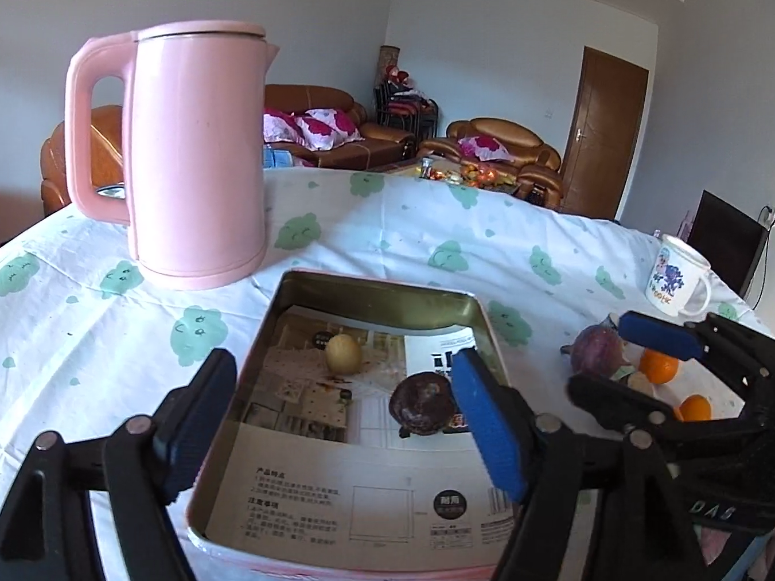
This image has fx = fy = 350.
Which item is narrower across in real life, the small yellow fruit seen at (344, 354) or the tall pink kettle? The small yellow fruit
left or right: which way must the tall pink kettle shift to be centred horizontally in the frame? Right
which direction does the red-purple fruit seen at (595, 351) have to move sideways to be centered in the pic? Left
